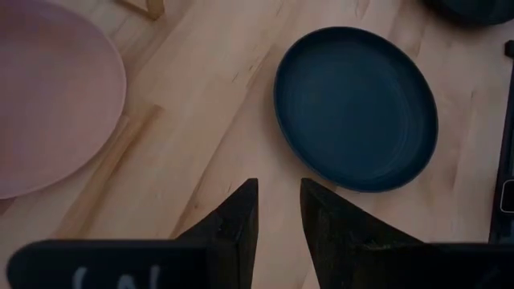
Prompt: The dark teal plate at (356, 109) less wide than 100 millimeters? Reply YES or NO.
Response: NO.

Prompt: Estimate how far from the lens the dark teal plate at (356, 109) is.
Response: 310 millimeters.

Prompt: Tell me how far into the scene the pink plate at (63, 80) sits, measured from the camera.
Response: 262 millimeters.

